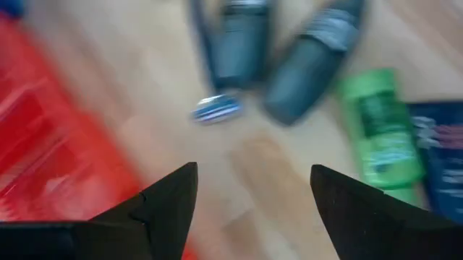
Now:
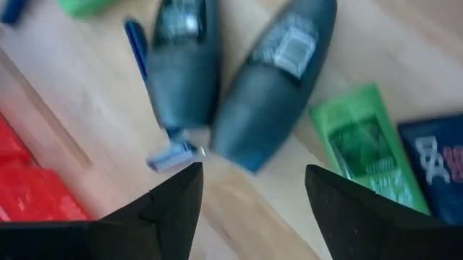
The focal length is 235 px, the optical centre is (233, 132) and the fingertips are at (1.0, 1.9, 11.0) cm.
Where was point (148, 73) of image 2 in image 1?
[211, 35]
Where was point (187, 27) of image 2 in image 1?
[252, 2]
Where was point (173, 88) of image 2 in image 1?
[237, 47]
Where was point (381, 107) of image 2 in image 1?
[395, 85]
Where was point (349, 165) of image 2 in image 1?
[365, 126]
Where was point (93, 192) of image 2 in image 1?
[131, 140]
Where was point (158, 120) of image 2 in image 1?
[210, 76]
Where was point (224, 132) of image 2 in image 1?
[277, 86]
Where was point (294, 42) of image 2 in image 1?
[339, 27]
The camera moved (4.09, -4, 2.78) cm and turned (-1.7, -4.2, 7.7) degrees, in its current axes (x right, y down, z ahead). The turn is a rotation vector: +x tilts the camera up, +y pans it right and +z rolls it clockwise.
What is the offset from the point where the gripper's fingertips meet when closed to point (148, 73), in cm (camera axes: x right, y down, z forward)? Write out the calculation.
Match in image 1: (211, 35)
Lens distortion: small
Without the rotation = (211, 35) rotated by (1.7, 4.2, -7.7) degrees = (215, 30)
Disparity in x = 215 − 148 = 67 px
Pixels from centre = 215 − 233 = -18 px
Depth = (focal length × move right − pixels from centre × move ahead) ÷ disparity = (235 × 4.09 − (-18) × 2.78) ÷ 67 = (961.15 − (-50.04)) ÷ 67 = 1011.19 ÷ 67 = 15.1 cm
Right of the camera = (x − centre x) × depth ÷ focal length = (148 − 233) × 15.1 ÷ 235 = -5.5 cm
Down from the camera = (y − centre y) × depth ÷ focal length = (73 − 132) × 15.1 ÷ 235 = -3.8 cm
From the fingertips = (right, down, depth) − fingertips = (-5.5, -3.8, 15.1) − (1.0, 1.9, 11.0) = (-6.5, -5.7, 4.1) cm
Between the fingers? no
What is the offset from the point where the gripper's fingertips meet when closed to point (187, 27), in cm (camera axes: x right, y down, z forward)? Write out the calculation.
Match in image 1: (252, 2)
Lens distortion: small
Without the rotation = (252, 2) rotated by (1.7, 4.2, -7.7) degrees = (251, -11)
Disparity in x = 251 − 187 = 64 px
Pixels from centre = 251 − 233 = 18 px
Depth = (focal length × move right − pixels from centre × move ahead) ÷ disparity = (235 × 4.09 − 18 × 2.78) ÷ 64 = (961.15 − 50.04) ÷ 64 = 911.11 ÷ 64 = 14.2 cm
Right of the camera = (x − centre x) × depth ÷ focal length = (187 − 233) × 14.2 ÷ 235 = -2.8 cm
Down from the camera = (y − centre y) × depth ÷ focal length = (27 − 132) × 14.2 ÷ 235 = -6.3 cm
From the fingertips = (right, down, depth) − fingertips = (-2.8, -6.3, 14.2) − (1.0, 1.9, 11.0) = (-3.8, -8.2, 3.2) cm
Between the fingers? no
